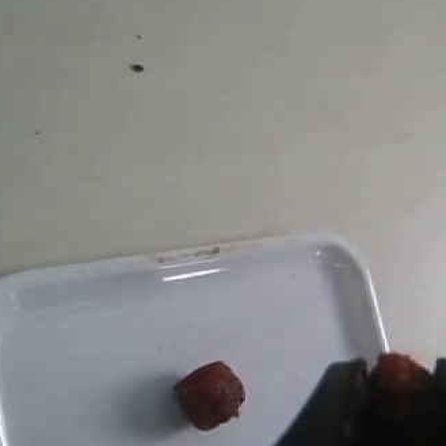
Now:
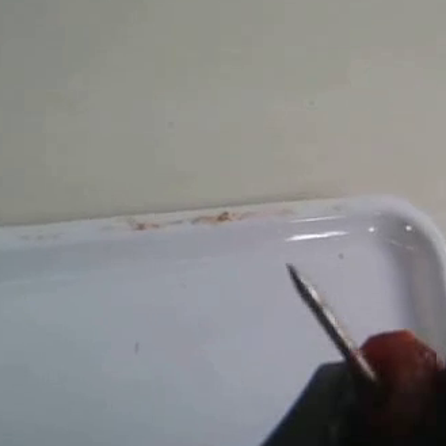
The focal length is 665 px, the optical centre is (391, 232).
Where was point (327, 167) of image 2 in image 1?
[279, 214]
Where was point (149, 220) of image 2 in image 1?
[166, 255]
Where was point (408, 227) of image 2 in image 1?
[340, 254]
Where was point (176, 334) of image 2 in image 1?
[188, 337]
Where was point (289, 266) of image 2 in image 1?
[263, 287]
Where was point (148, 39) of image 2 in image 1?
[150, 127]
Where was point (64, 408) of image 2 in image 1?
[116, 394]
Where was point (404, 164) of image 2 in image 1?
[332, 210]
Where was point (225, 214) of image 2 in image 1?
[217, 249]
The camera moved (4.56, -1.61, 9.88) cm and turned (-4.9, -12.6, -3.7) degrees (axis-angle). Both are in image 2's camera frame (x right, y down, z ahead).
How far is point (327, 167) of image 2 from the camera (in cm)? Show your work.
In image 1: (279, 214)
Lens distortion: small
Without the rotation = (279, 214) rotated by (4.9, 12.6, 3.7) degrees = (429, 155)
Disparity in x = 429 - 327 = 102 px
Pixels from centre = 429 - 391 = 38 px
Depth = (focal length * move right - pixels from centre * move ahead) / disparity = (665 * 4.56 - 38 * 9.88) / 102 = (3032.4 - 375.44) / 102 = 2656.96 / 102 = 26.0 cm
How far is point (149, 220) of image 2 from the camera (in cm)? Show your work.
In image 1: (166, 255)
Lens distortion: small
Without the rotation = (166, 255) rotated by (4.9, 12.6, 3.7) degrees = (321, 189)
Disparity in x = 321 - 149 = 172 px
Pixels from centre = 321 - 391 = -70 px
Depth = (focal length * move right - pixels from centre * move ahead) / disparity = (665 * 4.56 - (-70) * 9.88) / 172 = (3032.4 - (-691.6)) / 172 = 3724 / 172 = 21.7 cm
